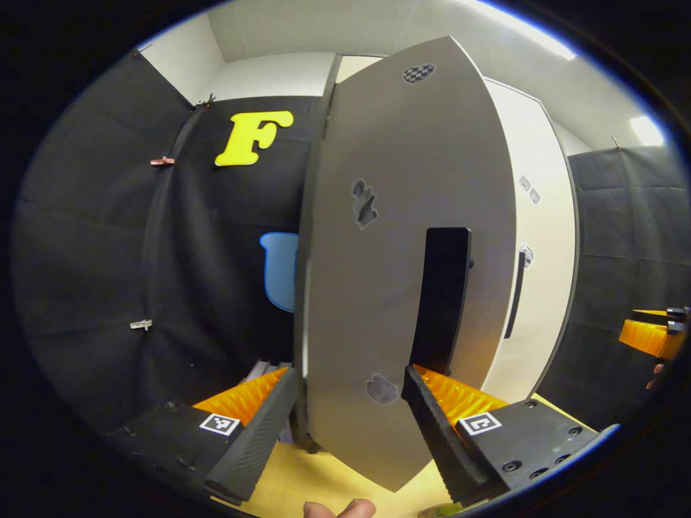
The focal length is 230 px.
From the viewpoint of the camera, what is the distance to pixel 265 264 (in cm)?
76.6

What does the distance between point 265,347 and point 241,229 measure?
1.613 feet

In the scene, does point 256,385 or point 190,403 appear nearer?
point 256,385

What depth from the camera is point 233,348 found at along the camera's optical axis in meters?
0.72

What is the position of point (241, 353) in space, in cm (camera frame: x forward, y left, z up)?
(73.0, 39.0, -39.9)

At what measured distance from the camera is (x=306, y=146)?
2.636 ft

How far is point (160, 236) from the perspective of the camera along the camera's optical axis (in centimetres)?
64.8

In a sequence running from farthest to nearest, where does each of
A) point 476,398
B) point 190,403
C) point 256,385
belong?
point 190,403 → point 256,385 → point 476,398

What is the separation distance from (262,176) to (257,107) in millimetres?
428

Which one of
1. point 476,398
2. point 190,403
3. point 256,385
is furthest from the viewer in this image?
point 190,403

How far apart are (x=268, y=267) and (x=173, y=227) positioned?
16.32 inches

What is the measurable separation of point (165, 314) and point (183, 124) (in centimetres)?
90.9

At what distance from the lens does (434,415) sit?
75mm

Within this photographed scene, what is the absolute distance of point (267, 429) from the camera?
0.07 meters

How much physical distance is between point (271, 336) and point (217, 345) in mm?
228

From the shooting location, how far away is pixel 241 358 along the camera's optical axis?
0.73 metres

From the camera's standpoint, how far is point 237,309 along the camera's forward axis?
737mm

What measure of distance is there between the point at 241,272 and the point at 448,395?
2.547 ft

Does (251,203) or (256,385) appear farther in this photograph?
(251,203)

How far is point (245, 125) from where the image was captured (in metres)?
0.75

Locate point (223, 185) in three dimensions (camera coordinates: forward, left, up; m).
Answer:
(0.732, 0.455, 0.313)

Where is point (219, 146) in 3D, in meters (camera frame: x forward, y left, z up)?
(0.723, 0.512, 0.517)
